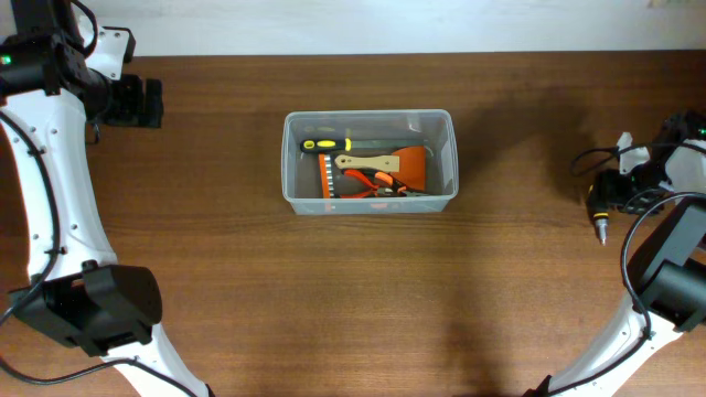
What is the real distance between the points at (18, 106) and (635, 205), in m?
0.891
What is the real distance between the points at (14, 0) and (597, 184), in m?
0.888
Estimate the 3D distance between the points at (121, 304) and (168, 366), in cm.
15.4
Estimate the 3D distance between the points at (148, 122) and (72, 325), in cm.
30.2
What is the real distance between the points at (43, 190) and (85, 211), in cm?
3.9
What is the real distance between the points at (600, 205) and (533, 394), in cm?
36.4
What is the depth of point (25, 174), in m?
0.462
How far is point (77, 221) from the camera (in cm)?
45.9
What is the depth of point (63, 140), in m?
0.472
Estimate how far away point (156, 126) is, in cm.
68.1
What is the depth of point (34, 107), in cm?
47.0
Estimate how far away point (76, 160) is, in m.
0.485
